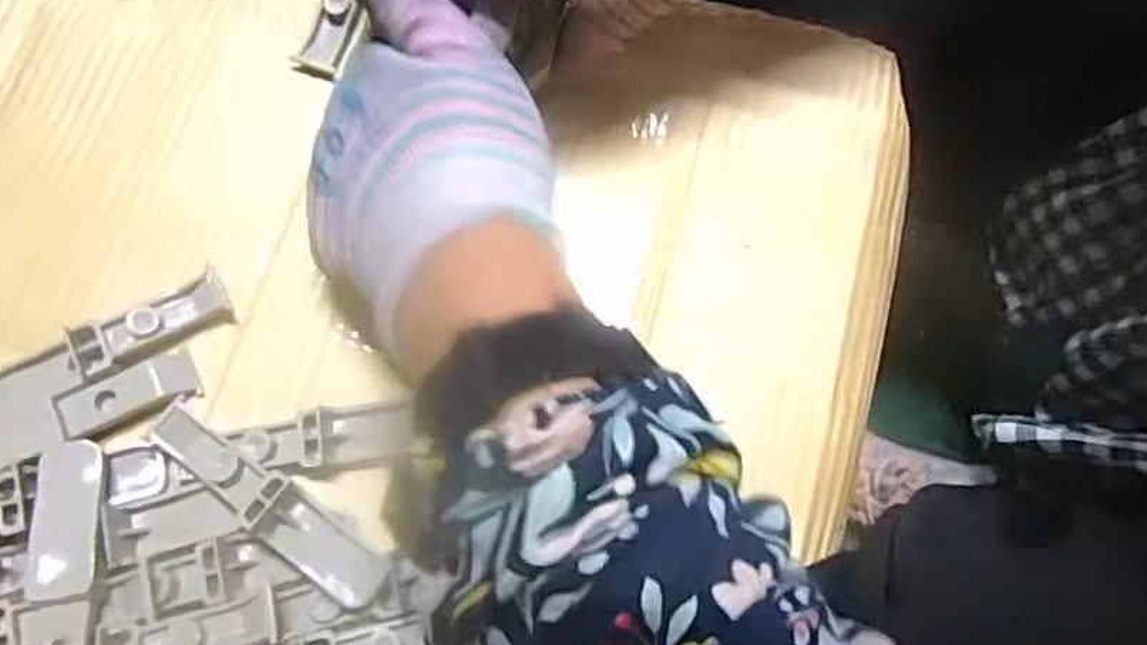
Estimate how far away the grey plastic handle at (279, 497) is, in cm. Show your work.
Endpoints: (161, 415), (378, 596)
Real span ≈ 9.9 cm
Span in pixels = √((378 − 161)² + (596 − 415)²) = 283 px
Focal length ≈ 830 px
Distance from the camera = focal length × real span ÷ span in pixels = 830 × 9.9 ÷ 283 = 29.0 cm
